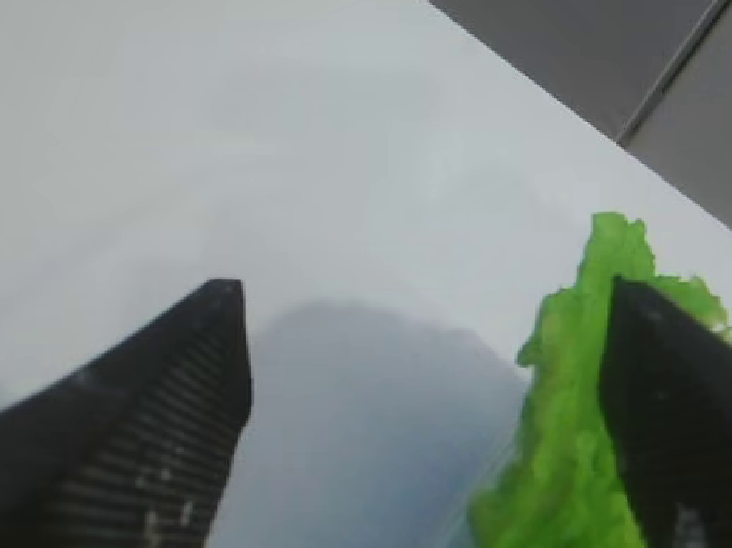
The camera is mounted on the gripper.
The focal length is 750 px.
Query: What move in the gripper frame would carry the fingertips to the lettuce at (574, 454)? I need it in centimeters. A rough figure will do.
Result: 3 centimeters to the right, 3 centimeters down and 1 centimeter forward
